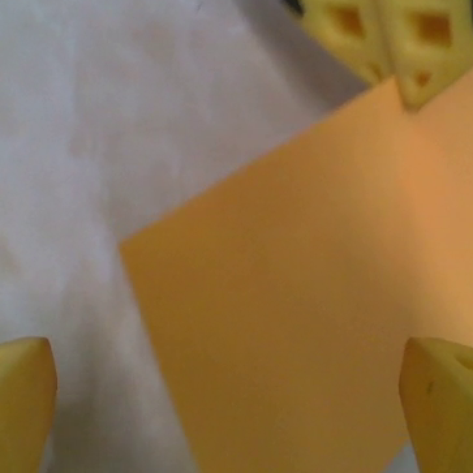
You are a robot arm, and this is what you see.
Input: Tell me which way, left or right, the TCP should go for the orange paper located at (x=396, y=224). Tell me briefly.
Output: The orange paper located at (x=396, y=224)? right.
